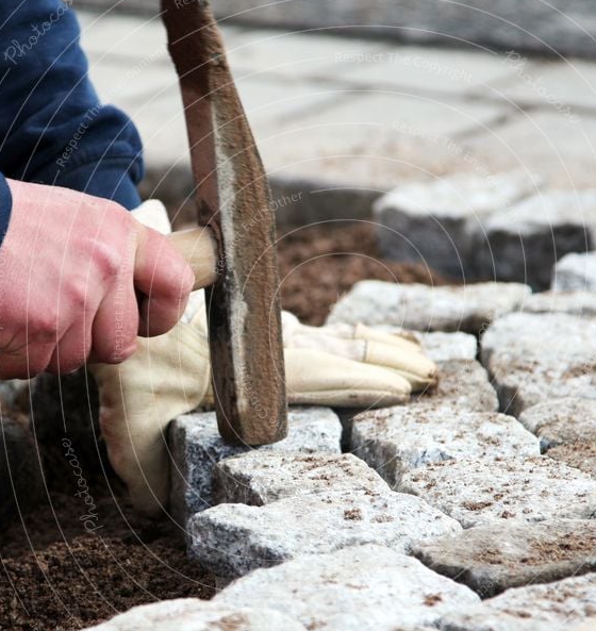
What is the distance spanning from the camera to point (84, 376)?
4951mm

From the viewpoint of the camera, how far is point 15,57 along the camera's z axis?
16.2ft

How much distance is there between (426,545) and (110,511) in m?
1.14

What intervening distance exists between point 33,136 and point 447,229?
2.27 metres

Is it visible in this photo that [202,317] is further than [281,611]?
Yes

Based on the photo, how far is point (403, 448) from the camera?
4280mm

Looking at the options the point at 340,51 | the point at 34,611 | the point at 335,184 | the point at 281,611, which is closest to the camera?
the point at 281,611

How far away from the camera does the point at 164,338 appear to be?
4.59 metres

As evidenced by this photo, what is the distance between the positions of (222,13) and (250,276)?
9.54 m

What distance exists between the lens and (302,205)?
7.67 m

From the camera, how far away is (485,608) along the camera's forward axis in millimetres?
3165

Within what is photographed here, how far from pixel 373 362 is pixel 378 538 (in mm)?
1215

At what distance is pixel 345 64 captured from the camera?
10593 mm

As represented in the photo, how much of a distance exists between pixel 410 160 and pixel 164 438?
3.65 meters

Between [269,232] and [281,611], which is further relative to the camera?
[269,232]

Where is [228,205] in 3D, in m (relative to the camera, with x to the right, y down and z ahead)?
(-0.11, -0.18, 4.06)

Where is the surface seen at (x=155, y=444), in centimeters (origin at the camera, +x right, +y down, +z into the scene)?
(-26, 24, 453)

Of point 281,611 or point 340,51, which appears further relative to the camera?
point 340,51

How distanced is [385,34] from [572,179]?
4516mm

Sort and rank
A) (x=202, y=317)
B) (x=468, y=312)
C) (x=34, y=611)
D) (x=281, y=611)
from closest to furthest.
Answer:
(x=281, y=611) < (x=34, y=611) < (x=202, y=317) < (x=468, y=312)

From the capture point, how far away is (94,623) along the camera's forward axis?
3.73 metres

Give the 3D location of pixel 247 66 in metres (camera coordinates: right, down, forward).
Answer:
(-0.22, -1.10, 10.90)

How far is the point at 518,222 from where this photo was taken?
6.73 meters
